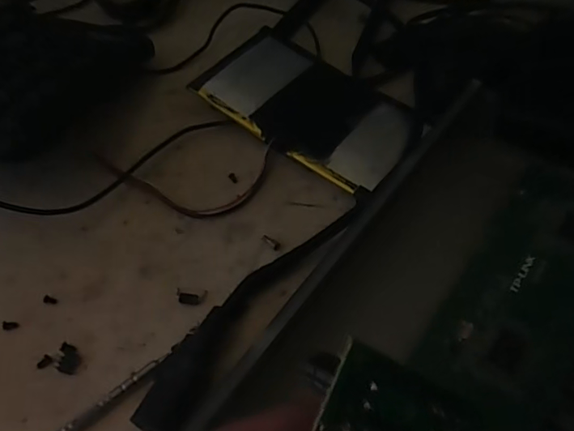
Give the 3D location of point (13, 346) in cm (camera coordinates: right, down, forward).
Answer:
(-13.4, 6.4, 23.6)

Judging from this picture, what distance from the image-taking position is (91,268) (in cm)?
26.2

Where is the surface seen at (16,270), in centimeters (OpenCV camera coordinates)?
(-14.5, 2.9, 25.9)

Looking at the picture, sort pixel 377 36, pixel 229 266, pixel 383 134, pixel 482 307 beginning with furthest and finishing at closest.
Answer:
pixel 377 36, pixel 383 134, pixel 229 266, pixel 482 307

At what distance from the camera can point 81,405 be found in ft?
0.73

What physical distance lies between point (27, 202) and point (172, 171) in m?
0.08

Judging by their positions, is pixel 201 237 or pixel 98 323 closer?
pixel 98 323

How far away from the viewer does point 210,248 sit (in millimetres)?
269

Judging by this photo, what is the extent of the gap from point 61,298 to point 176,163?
0.10 meters

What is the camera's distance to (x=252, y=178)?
11.65 inches

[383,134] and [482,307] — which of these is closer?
[482,307]

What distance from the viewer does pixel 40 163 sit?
254 millimetres

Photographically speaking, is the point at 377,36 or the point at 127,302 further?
the point at 377,36

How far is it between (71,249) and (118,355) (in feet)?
0.23

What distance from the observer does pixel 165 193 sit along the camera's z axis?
288 mm

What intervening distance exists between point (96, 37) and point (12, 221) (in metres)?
0.14

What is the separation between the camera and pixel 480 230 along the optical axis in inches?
10.42

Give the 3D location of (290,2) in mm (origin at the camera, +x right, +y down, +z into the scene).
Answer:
(2, -166, 376)

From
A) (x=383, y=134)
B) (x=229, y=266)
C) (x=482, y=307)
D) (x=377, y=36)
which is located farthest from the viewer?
(x=377, y=36)

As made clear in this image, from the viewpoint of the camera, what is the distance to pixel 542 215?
0.27 meters

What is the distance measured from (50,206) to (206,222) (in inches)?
3.26

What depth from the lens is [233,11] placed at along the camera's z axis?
14.58 inches

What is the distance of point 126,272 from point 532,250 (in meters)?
0.22
